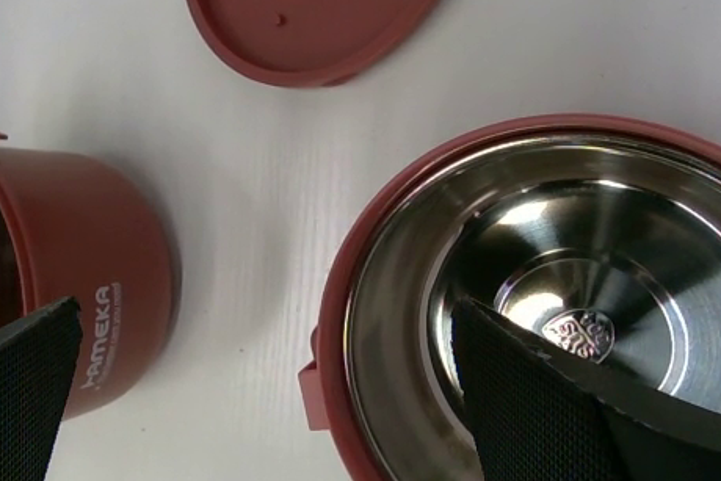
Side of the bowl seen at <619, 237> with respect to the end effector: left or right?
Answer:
right
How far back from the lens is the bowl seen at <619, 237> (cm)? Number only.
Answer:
20.3
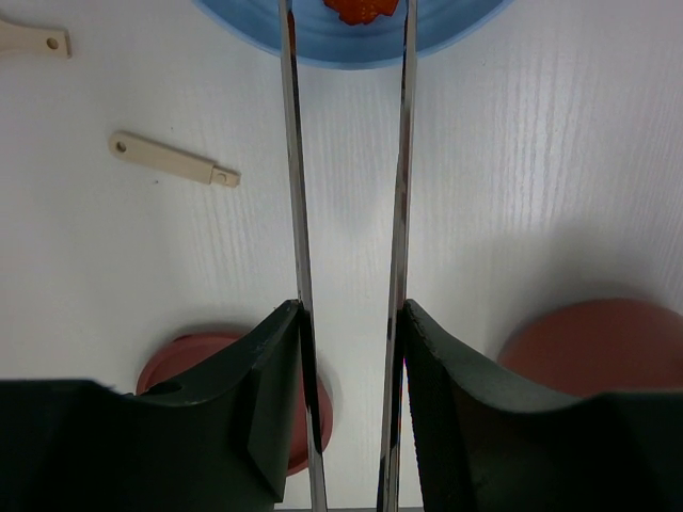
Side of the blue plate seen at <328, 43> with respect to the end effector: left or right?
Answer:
left
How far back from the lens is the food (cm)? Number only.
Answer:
19.3
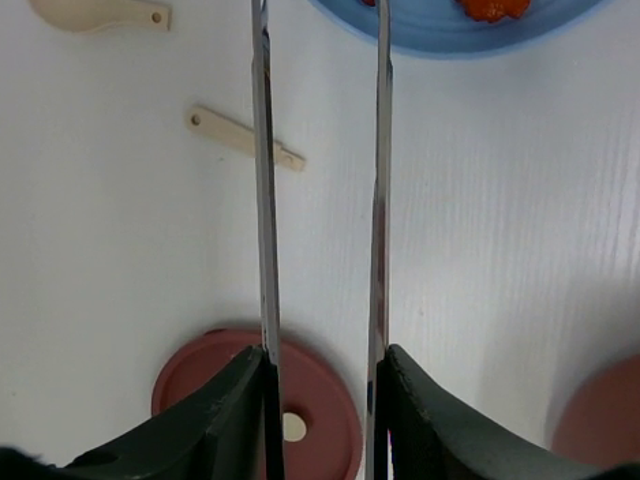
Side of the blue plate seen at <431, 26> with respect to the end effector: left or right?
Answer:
right
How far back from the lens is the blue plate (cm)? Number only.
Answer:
25.2
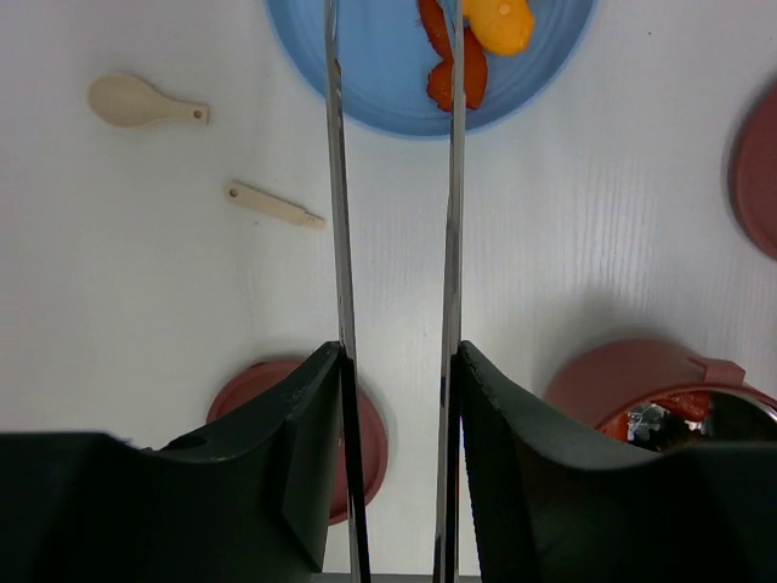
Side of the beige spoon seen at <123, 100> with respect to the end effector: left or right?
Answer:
left
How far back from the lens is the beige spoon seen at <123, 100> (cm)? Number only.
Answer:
31.0
